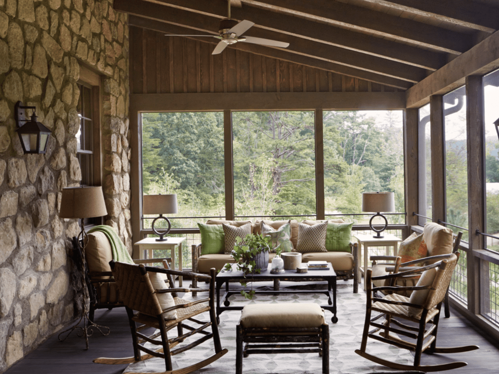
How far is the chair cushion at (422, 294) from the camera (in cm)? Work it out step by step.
Edge pixels: (429, 269), (412, 315)
Physical size: about 38.2 cm
Apparent size = sqrt((429 - 412)^2 + (315 - 269)^2) = 49 px
Focal length: about 430 px
Depth = focal length * physical size / apparent size = 430 * 38.2 / 49 = 335.2 cm
